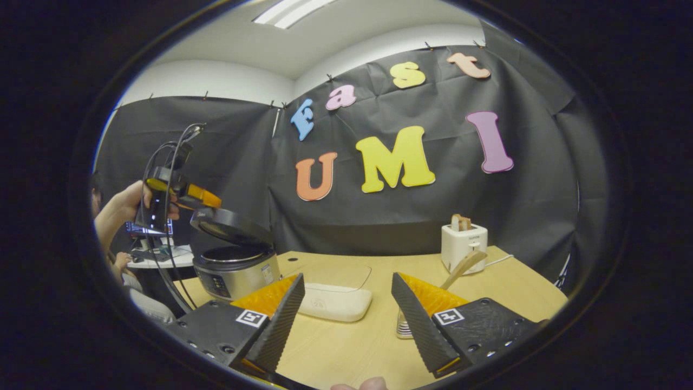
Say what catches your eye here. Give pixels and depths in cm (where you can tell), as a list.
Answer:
- rice cooker (237, 268): 35.0 cm
- light wooden table (346, 346)

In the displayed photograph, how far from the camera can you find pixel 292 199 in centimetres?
116.8

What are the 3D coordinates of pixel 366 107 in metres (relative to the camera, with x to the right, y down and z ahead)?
(0.122, -0.669, 0.855)

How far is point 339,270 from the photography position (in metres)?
0.715

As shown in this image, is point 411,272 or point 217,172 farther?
point 217,172

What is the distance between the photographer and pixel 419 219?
2.348ft

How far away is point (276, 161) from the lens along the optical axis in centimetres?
128.7

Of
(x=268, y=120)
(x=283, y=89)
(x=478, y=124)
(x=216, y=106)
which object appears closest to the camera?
(x=478, y=124)

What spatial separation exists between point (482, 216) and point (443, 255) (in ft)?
0.841

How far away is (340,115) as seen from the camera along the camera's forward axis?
95.9cm

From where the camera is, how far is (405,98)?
0.719 metres

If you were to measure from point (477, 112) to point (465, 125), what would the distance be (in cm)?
12.0

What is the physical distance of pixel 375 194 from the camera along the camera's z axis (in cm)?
83.7

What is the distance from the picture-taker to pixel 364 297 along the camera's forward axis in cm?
37.9

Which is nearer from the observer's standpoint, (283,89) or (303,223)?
(303,223)

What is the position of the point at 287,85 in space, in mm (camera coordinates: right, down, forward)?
(-799, -1988, 1813)

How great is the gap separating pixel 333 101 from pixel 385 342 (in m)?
1.386

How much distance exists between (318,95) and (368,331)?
1.560 metres
